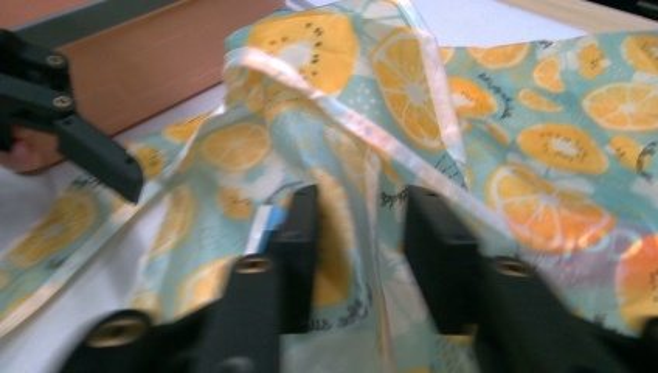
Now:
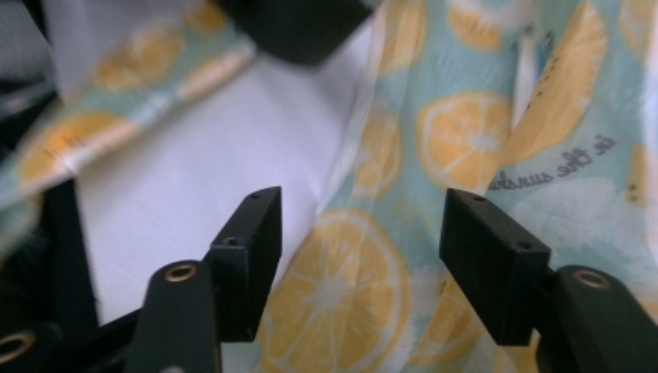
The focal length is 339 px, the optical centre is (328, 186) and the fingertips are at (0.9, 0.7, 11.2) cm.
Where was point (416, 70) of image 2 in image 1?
[181, 248]
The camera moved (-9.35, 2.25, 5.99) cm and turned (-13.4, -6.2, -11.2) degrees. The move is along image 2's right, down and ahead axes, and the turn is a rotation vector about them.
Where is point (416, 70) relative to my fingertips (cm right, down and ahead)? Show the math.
Match in image 1: (181, 248)
Lens distortion: small
Without the rotation = (181, 248) rotated by (13.4, 6.2, 11.2) degrees = (222, 143)
Parallax in x = 222 − 416 = -194 px
Pixels from centre = 222 − 328 = -106 px
Depth = (focal length × move right − pixels from centre × move ahead) ÷ parallax = (339 × (-9.35) − (-106) × 5.99) ÷ (-194) = (-3169.65 − (-634.94)) ÷ (-194) = -2534.71 ÷ (-194) = 13.1 cm
Right of the camera = (x − centre x) × depth ÷ focal length = (416 − 328) × 13.1 ÷ 339 = 3.4 cm
Down from the camera = (y − centre y) × depth ÷ focal length = (70 − 186) × 13.1 ÷ 339 = -4.5 cm
From the fingertips = (right, down, depth) − fingertips = (3.4, -4.5, 13.1) − (0.9, 0.7, 11.2) = (2.5, -5.2, 1.9) cm
Is that point where the fingertips would close? no
